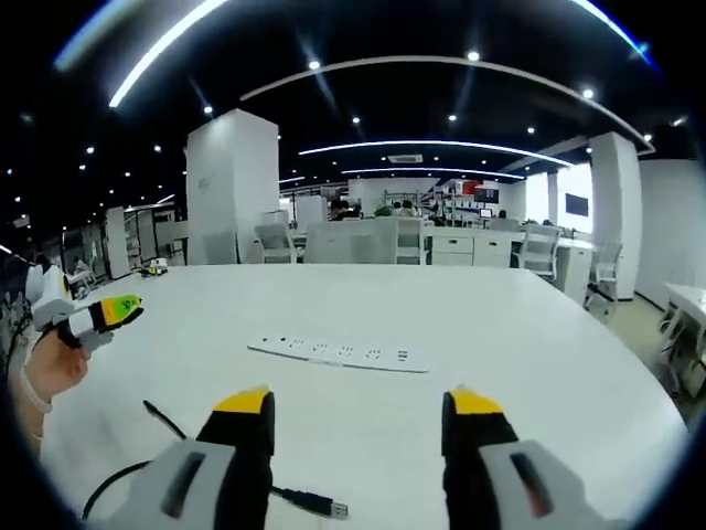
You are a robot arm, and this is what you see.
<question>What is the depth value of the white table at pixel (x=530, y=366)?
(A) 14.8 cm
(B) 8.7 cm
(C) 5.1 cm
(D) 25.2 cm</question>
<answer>(D) 25.2 cm</answer>
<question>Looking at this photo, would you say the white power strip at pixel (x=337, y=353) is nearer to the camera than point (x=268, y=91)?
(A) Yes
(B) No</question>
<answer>(A) Yes</answer>
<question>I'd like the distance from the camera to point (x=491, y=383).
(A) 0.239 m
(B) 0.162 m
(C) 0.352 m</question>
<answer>(A) 0.239 m</answer>
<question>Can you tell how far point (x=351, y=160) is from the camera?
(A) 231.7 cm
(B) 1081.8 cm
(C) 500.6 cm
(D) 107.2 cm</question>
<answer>(C) 500.6 cm</answer>
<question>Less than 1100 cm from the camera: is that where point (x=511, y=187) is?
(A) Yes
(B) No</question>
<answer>(A) Yes</answer>
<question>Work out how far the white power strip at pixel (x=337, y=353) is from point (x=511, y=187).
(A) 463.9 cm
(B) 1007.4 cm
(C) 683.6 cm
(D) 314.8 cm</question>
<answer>(C) 683.6 cm</answer>
